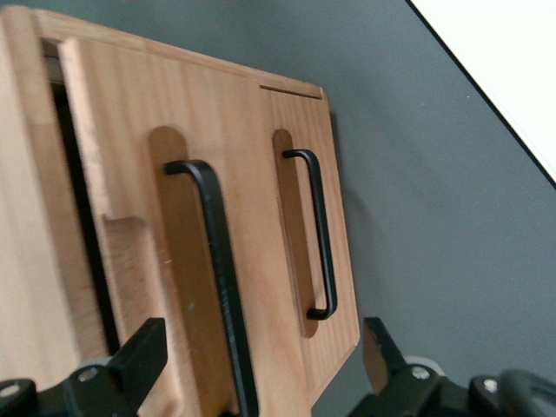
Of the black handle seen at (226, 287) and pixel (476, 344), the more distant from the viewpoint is pixel (476, 344).
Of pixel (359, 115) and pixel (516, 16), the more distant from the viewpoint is pixel (359, 115).
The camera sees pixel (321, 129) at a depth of 38.0 centimetres.
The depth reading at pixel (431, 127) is 35.6 centimetres.
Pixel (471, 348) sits 37.6 centimetres from the camera.
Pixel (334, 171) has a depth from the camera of 40.2 centimetres.
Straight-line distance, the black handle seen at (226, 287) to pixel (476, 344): 33.9 centimetres.
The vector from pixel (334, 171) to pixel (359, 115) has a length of 7.3 centimetres.
